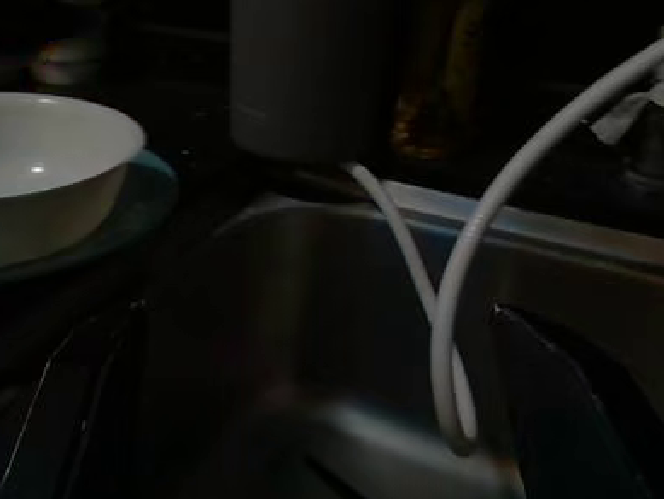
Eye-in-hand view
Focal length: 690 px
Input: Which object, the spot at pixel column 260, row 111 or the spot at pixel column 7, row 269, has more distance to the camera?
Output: The spot at pixel column 260, row 111
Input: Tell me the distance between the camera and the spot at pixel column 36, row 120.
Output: 392 mm
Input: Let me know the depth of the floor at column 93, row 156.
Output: Not in the image
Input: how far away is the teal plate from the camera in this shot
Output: 380 mm
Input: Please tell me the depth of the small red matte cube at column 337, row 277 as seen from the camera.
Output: No small red matte cube visible
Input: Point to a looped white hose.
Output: column 448, row 310
